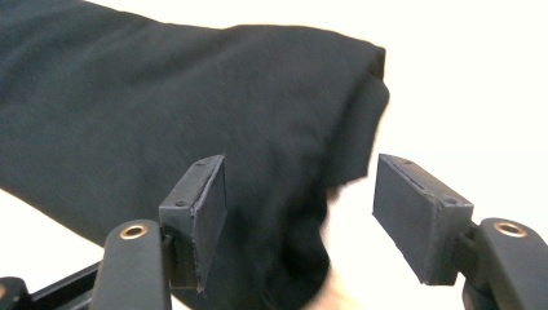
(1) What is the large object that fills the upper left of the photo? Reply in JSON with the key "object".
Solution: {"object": "dark cloth"}
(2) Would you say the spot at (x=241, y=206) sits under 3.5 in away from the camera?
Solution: no
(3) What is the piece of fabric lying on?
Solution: a pale, white-looking surface
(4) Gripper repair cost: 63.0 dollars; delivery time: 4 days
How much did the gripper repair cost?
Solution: 63.0 dollars
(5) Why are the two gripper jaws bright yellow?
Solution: The gripper jaws aren't yellow; they are dark grey or black.
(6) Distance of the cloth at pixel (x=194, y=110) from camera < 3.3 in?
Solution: no
